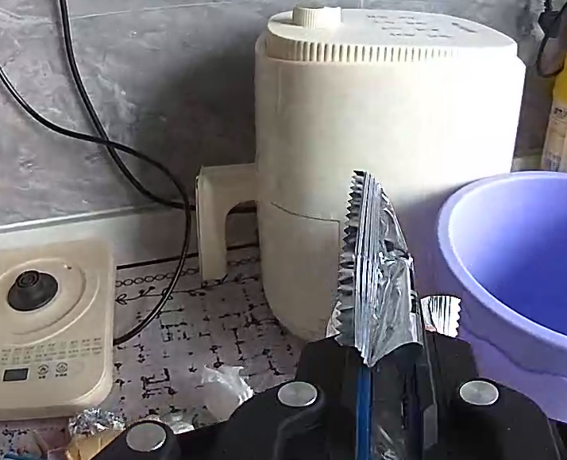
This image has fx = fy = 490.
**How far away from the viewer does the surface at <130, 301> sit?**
18.9 in

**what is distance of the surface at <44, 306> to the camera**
16.7 in

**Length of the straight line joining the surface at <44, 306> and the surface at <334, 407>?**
16.5 in

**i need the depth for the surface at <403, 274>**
4.6 in

